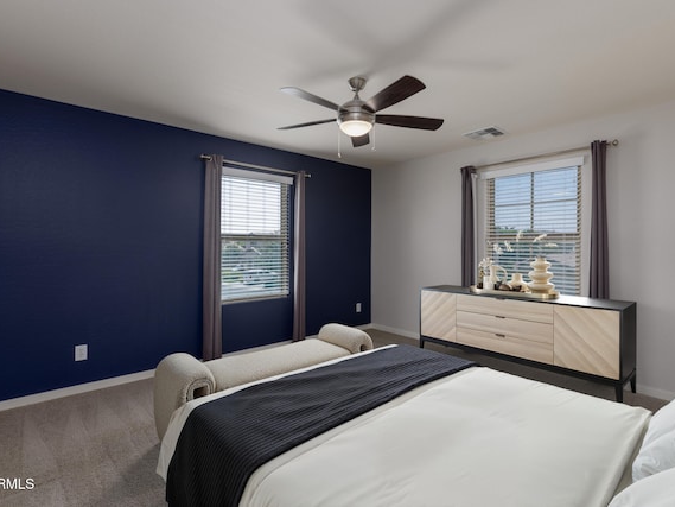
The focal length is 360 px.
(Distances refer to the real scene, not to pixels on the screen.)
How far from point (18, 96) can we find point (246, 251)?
2462 millimetres

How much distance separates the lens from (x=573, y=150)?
3.74m

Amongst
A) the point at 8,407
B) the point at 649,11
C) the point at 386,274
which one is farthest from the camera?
the point at 386,274

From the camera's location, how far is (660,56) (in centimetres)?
244

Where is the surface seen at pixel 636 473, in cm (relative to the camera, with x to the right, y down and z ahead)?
(92, 68, 115)

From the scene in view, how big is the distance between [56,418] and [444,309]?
146 inches

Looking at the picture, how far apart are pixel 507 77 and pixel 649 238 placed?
202cm

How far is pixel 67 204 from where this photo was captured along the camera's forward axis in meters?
3.15

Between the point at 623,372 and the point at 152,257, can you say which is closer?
the point at 623,372

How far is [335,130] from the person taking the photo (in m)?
3.86

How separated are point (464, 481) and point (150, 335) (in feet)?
11.1

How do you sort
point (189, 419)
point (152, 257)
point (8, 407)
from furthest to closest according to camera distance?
1. point (152, 257)
2. point (8, 407)
3. point (189, 419)

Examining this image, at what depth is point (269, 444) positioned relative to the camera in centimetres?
134

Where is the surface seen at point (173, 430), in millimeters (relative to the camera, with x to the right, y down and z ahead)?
(-777, 838, 1706)

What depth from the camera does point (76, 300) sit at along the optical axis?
320cm

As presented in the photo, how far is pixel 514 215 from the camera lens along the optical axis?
4268mm

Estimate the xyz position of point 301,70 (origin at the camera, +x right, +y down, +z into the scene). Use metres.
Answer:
(-0.26, -1.30, 2.58)

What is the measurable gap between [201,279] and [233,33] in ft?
8.54

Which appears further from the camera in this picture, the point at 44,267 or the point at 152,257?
the point at 152,257

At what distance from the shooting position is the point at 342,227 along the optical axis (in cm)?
538

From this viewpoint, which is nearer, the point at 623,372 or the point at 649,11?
the point at 649,11

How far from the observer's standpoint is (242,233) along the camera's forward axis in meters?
4.36

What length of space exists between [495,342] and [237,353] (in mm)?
2853
